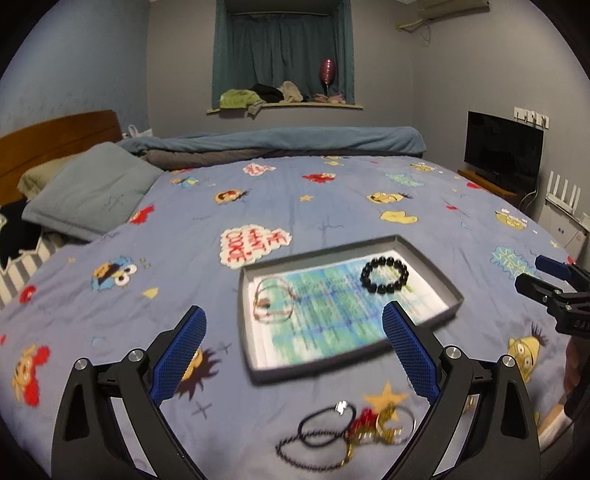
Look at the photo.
In camera coordinates, pixel (388, 156) has a depth of 118.1cm.
Looking at pixel (267, 75) and pixel (378, 419), what sits nearer the lens is pixel (378, 419).
Pixel (207, 113) appears at a camera distance of 187.5cm.
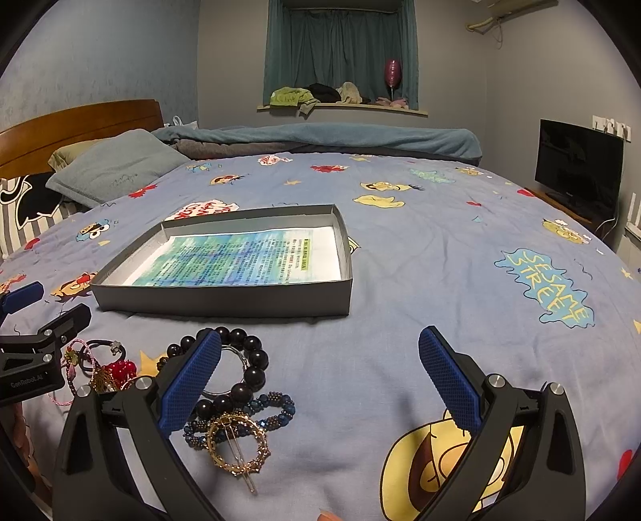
In camera coordinates, pixel (275, 268) has a depth of 27.3cm.
Looking at pixel (297, 297) and pixel (295, 67), what sits nearer the lens is pixel (297, 297).
Pixel (245, 185) appears at a camera distance of 63.2cm.
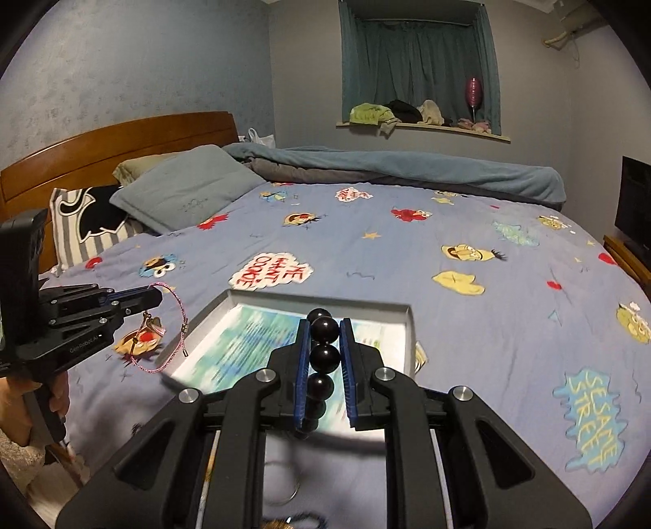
In camera coordinates, pixel (397, 261) has a depth of 49.1cm.
Looking at pixel (113, 265) and pixel (210, 92), what sits nearer the lens is pixel (113, 265).
Pixel (476, 453) appears at a camera distance of 3.8cm.
